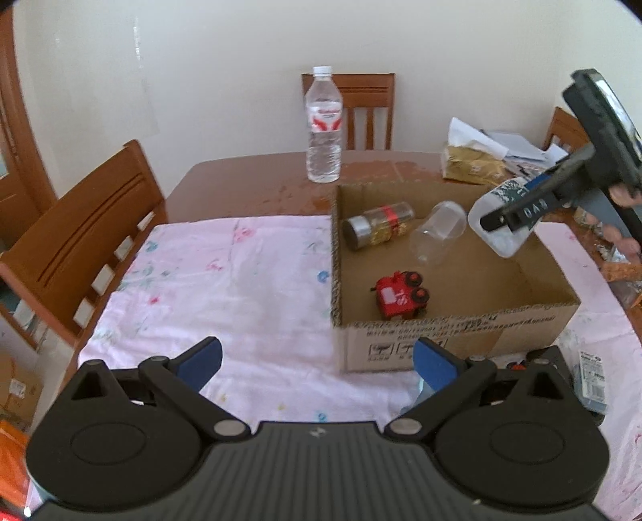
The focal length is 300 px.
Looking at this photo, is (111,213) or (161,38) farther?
(161,38)

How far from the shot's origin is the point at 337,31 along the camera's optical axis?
928mm

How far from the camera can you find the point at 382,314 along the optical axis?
28.6 cm

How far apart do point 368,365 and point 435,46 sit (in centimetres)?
133.2

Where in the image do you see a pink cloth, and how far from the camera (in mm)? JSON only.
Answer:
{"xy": [225, 276], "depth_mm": 367}

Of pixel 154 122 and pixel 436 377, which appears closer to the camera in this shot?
pixel 436 377

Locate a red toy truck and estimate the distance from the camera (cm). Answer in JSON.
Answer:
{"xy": [401, 294], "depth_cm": 28.1}

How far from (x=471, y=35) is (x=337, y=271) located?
54.11 inches

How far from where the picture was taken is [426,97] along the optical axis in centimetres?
111.3

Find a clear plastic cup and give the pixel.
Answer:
(439, 230)

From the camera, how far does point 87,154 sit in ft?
3.95

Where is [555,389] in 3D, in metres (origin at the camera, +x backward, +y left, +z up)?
(-0.064, -0.072, -0.036)

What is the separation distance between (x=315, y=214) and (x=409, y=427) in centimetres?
43.0

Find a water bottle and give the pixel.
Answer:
(324, 124)

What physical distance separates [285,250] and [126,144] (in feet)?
1.38

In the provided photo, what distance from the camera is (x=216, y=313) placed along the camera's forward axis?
0.32 meters

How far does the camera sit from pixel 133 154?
1.591 feet

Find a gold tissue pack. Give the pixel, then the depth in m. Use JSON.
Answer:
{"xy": [471, 164], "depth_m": 0.515}

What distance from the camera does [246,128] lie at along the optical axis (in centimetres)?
121.3

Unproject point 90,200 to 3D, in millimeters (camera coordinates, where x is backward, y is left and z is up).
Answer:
(-407, 402, 122)

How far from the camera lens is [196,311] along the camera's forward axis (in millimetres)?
326

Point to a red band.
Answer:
(392,218)

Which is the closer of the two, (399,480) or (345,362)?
(399,480)
